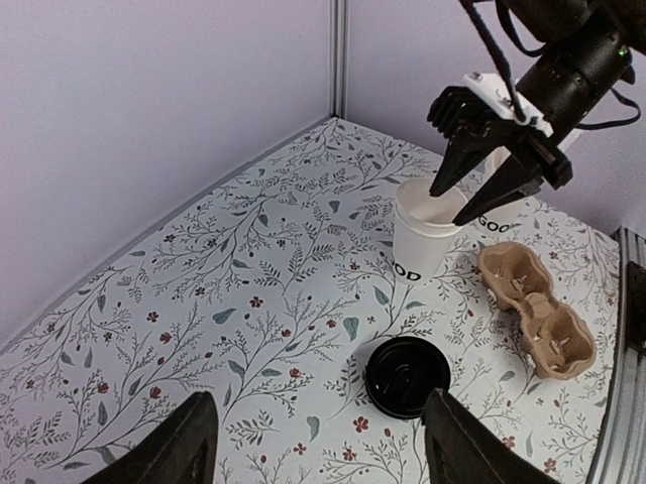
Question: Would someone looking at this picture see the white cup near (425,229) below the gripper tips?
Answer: no

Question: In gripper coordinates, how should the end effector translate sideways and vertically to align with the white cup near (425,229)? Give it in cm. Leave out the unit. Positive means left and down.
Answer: -11.2, 6.0

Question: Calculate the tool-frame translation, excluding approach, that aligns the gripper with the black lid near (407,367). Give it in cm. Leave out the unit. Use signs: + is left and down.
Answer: -9.4, 19.1

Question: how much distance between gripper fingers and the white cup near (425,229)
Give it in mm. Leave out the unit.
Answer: 295

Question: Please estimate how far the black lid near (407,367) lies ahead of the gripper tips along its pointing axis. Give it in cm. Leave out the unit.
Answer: 19.2

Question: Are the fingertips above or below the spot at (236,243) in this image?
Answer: below

